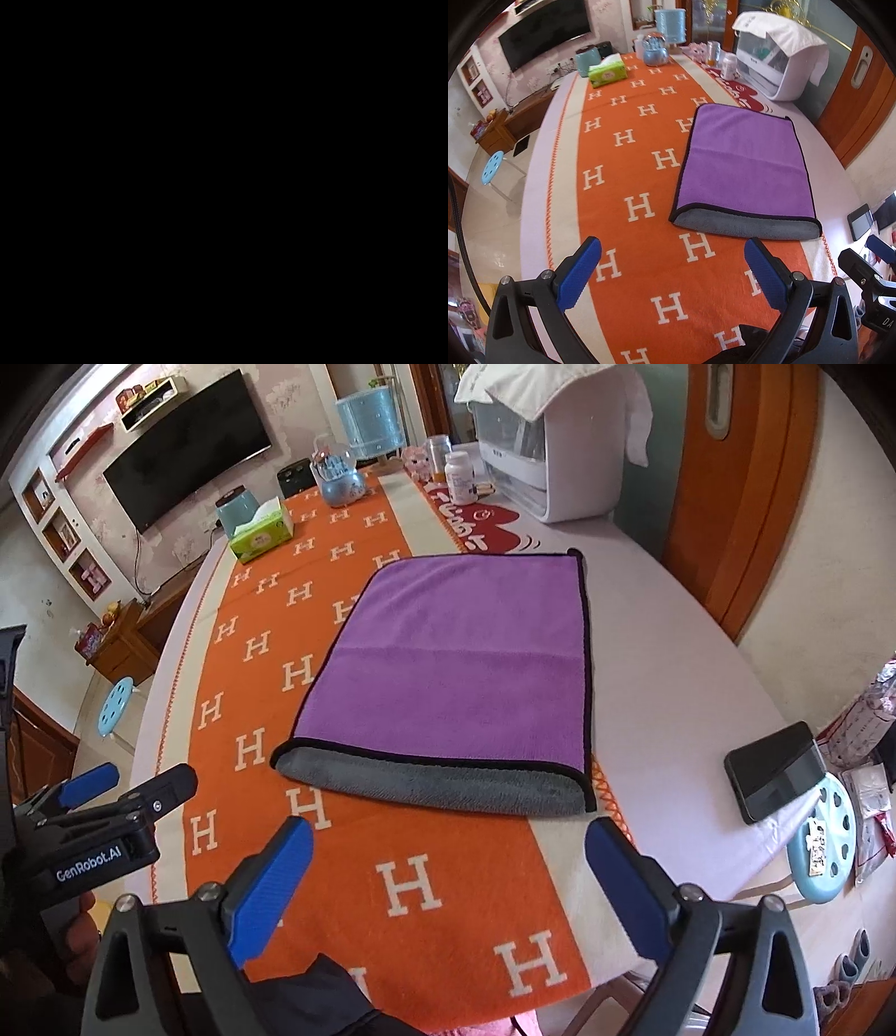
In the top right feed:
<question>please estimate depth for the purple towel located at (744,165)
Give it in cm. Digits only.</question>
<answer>31.8</answer>
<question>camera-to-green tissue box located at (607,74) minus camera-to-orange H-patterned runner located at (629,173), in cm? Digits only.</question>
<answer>15.5</answer>
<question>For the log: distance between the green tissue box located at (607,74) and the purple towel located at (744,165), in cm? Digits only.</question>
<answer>53.7</answer>
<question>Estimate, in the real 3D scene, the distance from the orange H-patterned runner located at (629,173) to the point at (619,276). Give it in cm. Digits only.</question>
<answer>18.7</answer>
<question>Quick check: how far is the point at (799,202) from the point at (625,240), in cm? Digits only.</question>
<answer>33.6</answer>
